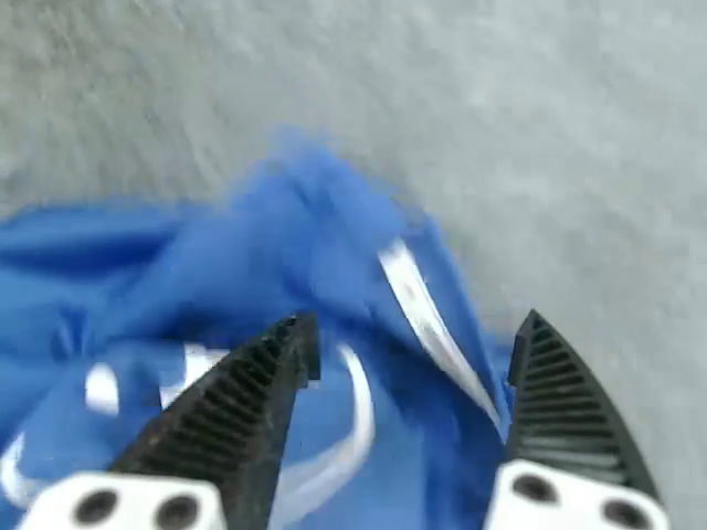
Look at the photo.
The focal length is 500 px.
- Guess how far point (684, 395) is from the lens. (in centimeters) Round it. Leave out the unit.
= 21
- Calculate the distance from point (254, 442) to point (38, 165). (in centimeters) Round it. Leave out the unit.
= 13
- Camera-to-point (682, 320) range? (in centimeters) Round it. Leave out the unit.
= 20
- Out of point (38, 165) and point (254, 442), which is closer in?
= point (254, 442)
